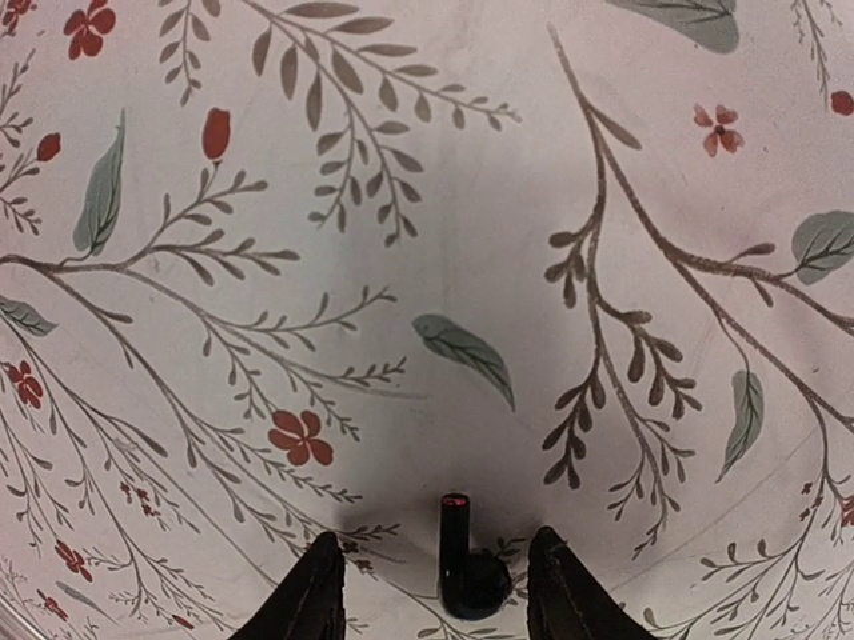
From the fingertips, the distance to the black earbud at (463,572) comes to 0.8 cm.
